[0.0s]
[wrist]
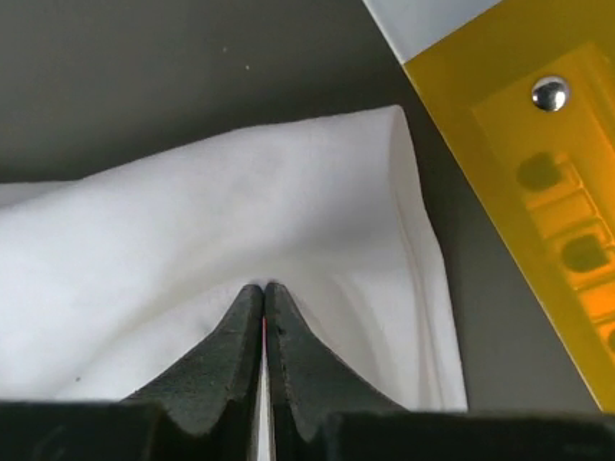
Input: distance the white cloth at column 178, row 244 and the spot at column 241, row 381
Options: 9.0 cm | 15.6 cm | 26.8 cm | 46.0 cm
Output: 9.0 cm
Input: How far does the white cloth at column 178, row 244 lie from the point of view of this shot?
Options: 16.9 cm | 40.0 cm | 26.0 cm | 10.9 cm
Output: 16.9 cm
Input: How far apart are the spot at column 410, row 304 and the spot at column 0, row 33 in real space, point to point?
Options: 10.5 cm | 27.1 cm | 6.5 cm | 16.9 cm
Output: 16.9 cm
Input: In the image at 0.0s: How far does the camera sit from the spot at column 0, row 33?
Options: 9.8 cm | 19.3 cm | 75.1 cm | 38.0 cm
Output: 19.3 cm
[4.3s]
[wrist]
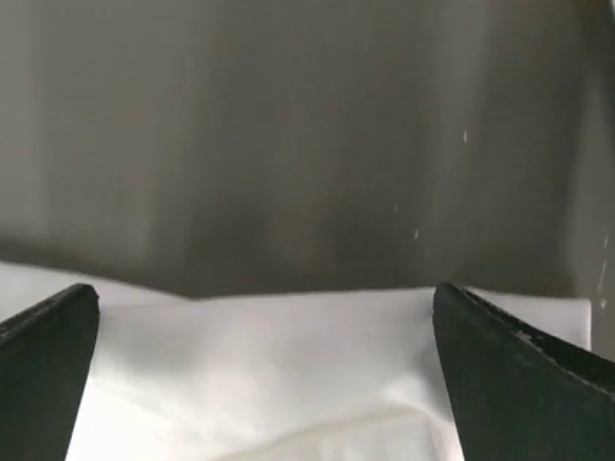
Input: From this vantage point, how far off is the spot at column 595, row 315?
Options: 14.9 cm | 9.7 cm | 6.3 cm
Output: 14.9 cm
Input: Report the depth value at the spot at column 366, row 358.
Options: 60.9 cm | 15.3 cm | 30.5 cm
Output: 15.3 cm
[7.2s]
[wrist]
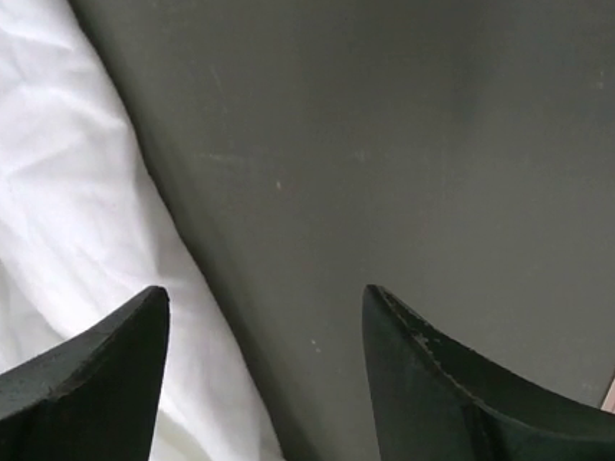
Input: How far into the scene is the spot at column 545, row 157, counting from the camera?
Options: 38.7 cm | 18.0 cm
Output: 18.0 cm
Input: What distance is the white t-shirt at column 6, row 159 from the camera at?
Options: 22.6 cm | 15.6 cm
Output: 22.6 cm
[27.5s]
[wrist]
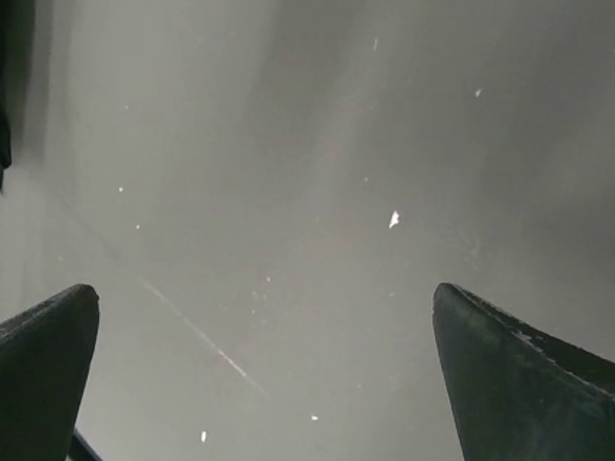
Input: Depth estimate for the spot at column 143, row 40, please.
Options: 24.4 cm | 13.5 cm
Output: 24.4 cm
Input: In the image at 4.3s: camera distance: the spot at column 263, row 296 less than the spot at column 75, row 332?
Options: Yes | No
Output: No
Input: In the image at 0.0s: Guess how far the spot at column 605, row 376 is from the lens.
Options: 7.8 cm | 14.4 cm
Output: 14.4 cm
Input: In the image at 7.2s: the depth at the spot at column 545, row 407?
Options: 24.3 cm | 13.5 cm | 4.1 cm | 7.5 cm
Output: 7.5 cm
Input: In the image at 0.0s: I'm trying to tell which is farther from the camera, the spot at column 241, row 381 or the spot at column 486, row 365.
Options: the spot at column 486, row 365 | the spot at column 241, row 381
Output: the spot at column 486, row 365
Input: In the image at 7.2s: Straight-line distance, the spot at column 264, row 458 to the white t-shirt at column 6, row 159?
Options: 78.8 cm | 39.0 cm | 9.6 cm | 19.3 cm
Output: 19.3 cm
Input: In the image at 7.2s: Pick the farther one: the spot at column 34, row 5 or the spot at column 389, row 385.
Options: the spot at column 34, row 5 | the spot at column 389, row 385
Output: the spot at column 34, row 5
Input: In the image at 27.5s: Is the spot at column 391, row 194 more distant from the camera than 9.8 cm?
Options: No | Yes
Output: Yes
